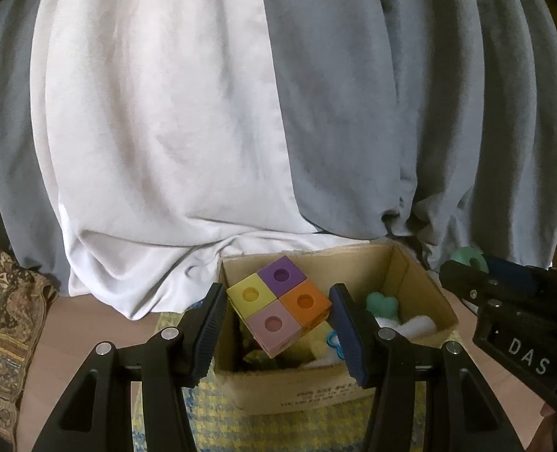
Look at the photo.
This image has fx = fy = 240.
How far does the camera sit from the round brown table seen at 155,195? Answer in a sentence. I can't answer that: there isn't a round brown table in the photo.
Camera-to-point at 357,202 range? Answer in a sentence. Along the camera's viewing axis, the point at 357,202 is 39.5 cm out.
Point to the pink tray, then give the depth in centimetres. I don't see any pink tray in this image.
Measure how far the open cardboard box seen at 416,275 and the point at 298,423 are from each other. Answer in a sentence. Measured in 3D, the distance from the open cardboard box seen at 416,275 to the point at 298,423 is 23.8 cm.
